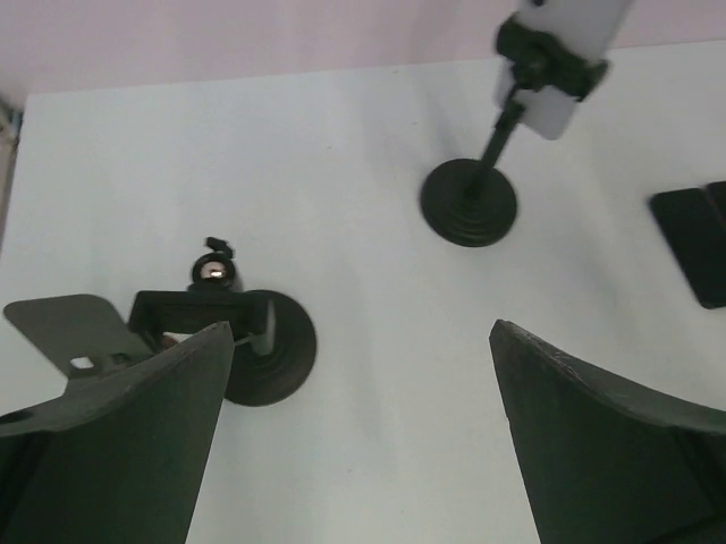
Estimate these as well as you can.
> Which is closer: the surface at <403, 217>, the surface at <290, 438>? Tell me briefly.
Going with the surface at <290, 438>.
> Now determine: the surface at <162, 334> or the surface at <339, 391>, which is farther from the camera? Answer in a sentence.
The more distant is the surface at <339, 391>.
> I'm trying to tell which is farther from the camera, the surface at <285, 475> or the surface at <581, 121>. Tell me briefly.
the surface at <581, 121>
